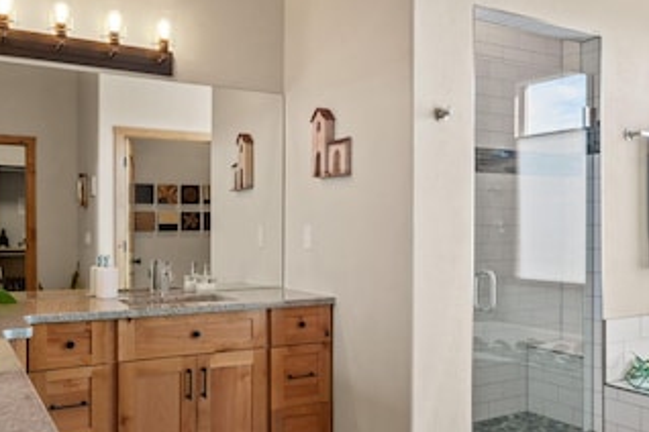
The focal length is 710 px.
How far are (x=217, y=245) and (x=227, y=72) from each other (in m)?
0.86

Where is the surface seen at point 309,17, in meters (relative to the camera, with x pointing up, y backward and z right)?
(0.97, -3.51, -0.06)

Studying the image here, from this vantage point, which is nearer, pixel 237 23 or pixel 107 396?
pixel 107 396

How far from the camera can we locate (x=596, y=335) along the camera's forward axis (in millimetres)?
3259

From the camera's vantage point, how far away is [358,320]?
3.10m

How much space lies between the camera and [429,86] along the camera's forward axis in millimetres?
2780

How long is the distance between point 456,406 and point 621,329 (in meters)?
1.04

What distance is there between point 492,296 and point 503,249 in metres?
0.22

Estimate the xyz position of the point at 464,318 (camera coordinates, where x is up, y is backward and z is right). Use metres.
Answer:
(-0.42, -2.85, 0.57)

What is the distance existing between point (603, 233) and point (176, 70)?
219cm

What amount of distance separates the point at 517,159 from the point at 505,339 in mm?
816

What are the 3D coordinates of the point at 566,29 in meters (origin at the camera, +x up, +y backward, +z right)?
(0.86, -3.17, 1.12)

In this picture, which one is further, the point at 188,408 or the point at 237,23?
the point at 237,23

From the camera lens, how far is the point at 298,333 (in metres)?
3.26

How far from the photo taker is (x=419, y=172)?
275 centimetres

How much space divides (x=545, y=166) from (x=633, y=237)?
0.61 metres

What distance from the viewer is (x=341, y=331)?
3.23 meters

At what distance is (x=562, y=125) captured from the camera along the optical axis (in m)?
3.28

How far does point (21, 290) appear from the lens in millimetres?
3196

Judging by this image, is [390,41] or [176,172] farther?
[176,172]

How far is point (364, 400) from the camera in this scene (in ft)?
10.0
